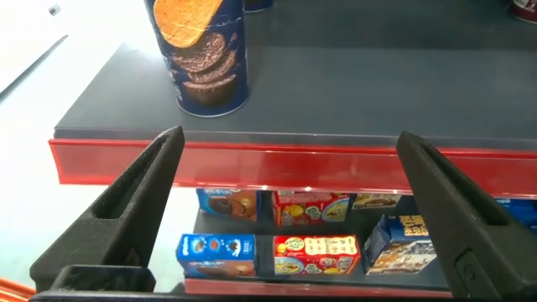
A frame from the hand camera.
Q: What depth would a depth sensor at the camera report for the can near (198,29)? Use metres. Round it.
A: 0.18
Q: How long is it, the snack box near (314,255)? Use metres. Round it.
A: 0.14
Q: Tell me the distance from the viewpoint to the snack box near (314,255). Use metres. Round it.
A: 0.46
